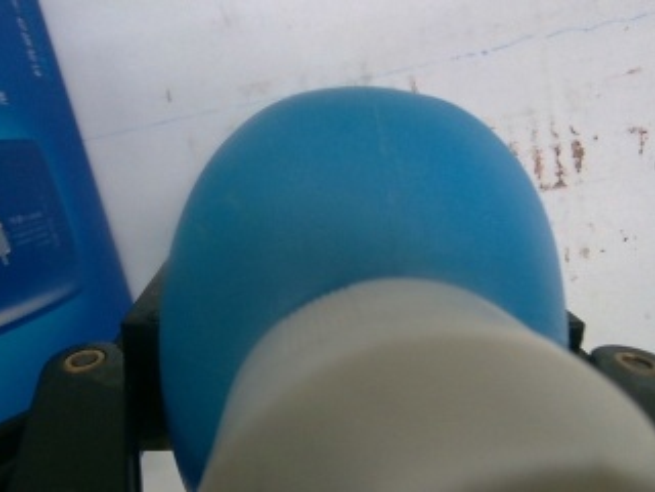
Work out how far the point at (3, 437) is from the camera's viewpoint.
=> Approx. 7.3 cm.
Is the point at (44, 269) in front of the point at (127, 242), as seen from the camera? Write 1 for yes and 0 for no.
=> 1
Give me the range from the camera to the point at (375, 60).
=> Approx. 21.9 cm.
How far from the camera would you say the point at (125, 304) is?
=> Approx. 22.5 cm.
